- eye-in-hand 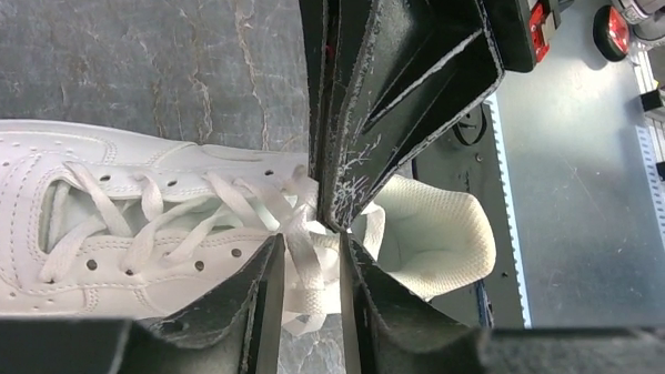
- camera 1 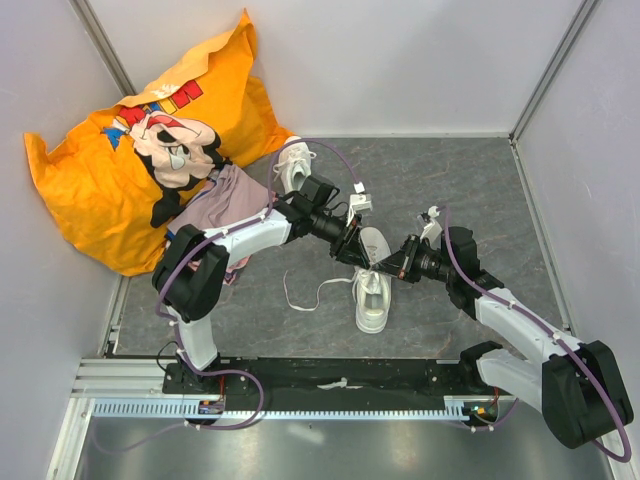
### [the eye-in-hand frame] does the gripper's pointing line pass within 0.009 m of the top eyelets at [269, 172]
No

